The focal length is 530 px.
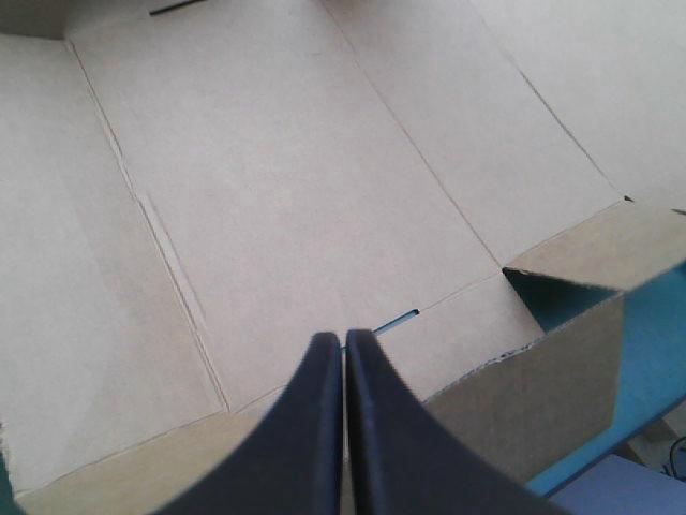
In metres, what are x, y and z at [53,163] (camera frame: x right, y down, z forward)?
(-0.173, -0.041, 0.325)

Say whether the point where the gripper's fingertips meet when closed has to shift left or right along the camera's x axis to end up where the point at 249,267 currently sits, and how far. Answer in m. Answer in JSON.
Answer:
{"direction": "left", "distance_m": 0.054}

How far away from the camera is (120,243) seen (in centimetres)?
30.8

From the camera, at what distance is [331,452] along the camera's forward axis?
0.238ft

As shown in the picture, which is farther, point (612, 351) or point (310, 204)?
point (310, 204)

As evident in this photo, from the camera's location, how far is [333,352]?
0.103m

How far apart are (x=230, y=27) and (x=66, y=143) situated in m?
0.140

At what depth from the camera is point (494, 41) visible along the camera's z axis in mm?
402

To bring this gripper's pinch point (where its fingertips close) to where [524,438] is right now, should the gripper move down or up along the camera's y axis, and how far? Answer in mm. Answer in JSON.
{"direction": "down", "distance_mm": 62}

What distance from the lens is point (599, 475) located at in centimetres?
27.4

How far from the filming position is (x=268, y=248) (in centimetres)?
31.5

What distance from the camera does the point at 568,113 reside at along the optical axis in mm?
379

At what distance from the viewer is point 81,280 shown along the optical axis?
0.972ft

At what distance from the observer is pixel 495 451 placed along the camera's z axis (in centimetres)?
23.3

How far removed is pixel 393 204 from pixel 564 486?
0.584 ft

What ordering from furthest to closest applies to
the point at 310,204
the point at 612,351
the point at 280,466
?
1. the point at 310,204
2. the point at 612,351
3. the point at 280,466

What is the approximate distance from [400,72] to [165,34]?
0.551ft

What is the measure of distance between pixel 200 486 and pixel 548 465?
0.250m

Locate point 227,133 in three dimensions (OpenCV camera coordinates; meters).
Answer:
(-0.072, -0.064, 0.346)

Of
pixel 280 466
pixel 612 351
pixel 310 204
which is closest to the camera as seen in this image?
pixel 280 466

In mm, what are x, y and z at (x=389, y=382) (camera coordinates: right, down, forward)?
(9, 26, 92)

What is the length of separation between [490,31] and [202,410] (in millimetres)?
333

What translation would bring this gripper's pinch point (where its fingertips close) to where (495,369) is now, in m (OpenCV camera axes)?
(0.060, 0.023, 0.089)

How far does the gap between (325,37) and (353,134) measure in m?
0.087

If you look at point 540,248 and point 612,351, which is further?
point 540,248

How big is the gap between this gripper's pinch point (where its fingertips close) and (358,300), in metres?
0.186
